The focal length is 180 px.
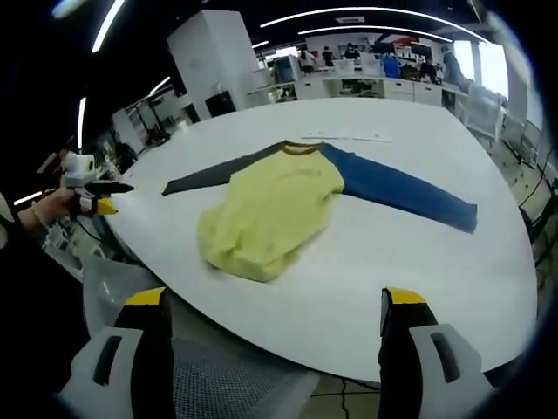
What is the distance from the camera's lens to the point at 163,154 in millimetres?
1055

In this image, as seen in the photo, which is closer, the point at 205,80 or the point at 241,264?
the point at 241,264

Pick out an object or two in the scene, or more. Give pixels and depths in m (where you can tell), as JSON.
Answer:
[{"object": "table", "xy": [418, 279], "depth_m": 0.190}, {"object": "grey sleeve", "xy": [218, 175], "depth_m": 0.550}, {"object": "grey mesh chair", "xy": [235, 384]}, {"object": "blue sleeve", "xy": [405, 192], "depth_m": 0.303}, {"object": "thin pale strip", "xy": [344, 137], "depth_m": 0.521}]

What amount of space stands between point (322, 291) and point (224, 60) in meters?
3.150

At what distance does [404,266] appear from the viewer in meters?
0.213

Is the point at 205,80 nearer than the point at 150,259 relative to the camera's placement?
No

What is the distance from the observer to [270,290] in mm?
255

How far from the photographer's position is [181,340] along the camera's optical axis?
0.744 ft

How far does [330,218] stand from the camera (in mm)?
320

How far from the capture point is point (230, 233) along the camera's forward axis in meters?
0.321

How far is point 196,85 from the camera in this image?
8.180 feet

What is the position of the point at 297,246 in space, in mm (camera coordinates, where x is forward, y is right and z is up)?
(297, 36, -59)

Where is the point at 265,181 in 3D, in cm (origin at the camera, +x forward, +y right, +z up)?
(44.0, -2.4, 7.0)

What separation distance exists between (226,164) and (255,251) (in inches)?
15.37

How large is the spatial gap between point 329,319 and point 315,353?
0.166 feet

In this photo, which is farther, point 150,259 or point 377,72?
point 377,72

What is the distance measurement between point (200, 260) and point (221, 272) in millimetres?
60

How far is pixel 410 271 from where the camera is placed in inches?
8.01
